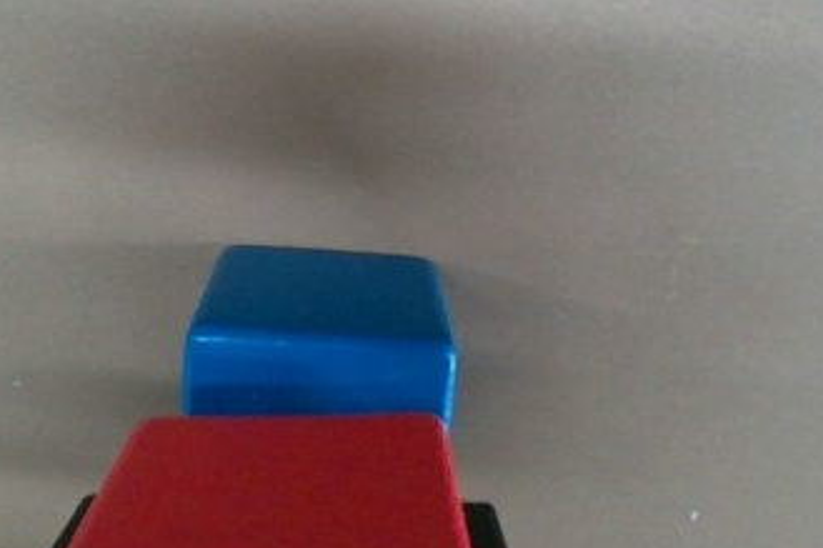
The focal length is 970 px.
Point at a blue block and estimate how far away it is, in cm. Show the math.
Pixel: (298, 331)
Opposite edges: (190, 329), (450, 336)
Span in the image = sqrt((450 - 190)^2 + (336 - 329)^2) = 260 px
True span ≈ 4.8 cm
Distance = focal length * true span / span in the image = 970 * 4.8 / 260 = 17.9 cm
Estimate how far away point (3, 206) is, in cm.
21.5
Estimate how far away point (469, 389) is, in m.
0.229
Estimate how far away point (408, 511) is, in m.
0.131
